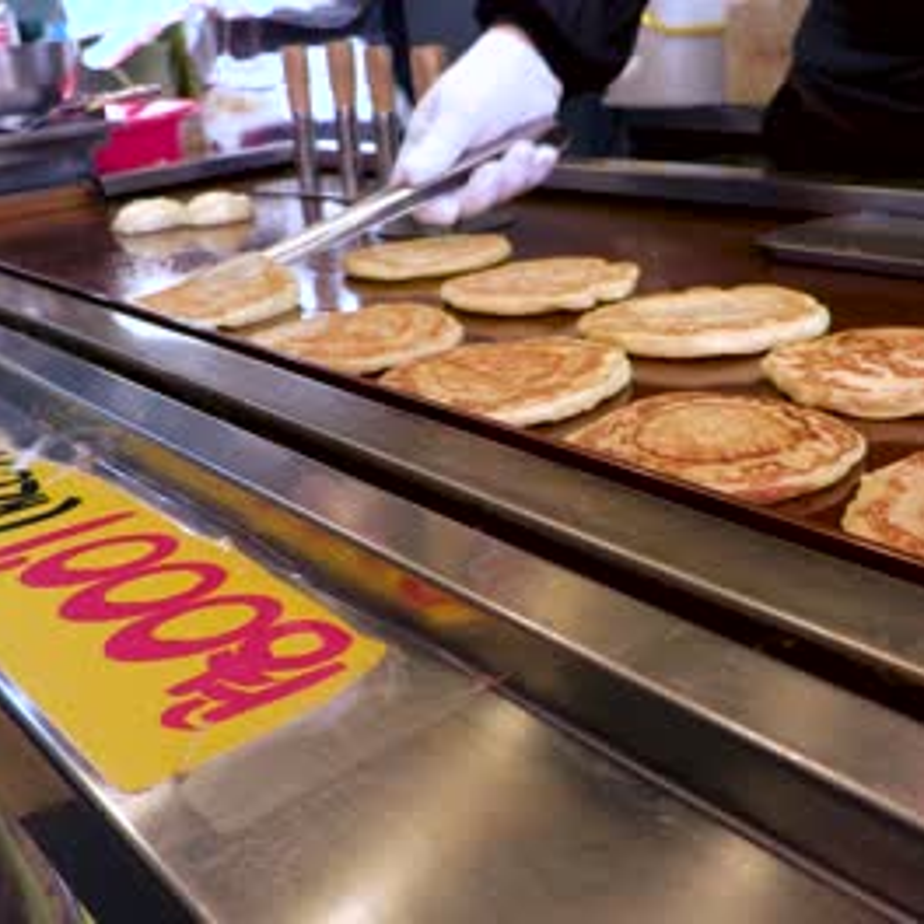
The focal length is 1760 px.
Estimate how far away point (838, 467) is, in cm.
58.1
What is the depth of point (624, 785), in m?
0.45
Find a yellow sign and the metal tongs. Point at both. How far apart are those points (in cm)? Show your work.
Yellow sign: at (96, 600), depth ≈ 52.0 cm
Metal tongs: at (407, 194), depth ≈ 88.8 cm
Gap in the image plane ≈ 18.8 cm
Depth gap = 88.8 − 52.0 = 36.8 cm
Distance = √(gap in the image plane² + depth gap²) = √(18.8² + 36.8²) = 41.3 cm
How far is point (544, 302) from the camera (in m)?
0.78
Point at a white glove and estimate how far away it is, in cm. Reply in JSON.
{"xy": [477, 120], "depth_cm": 94.8}
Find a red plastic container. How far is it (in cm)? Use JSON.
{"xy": [145, 134], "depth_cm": 138.1}
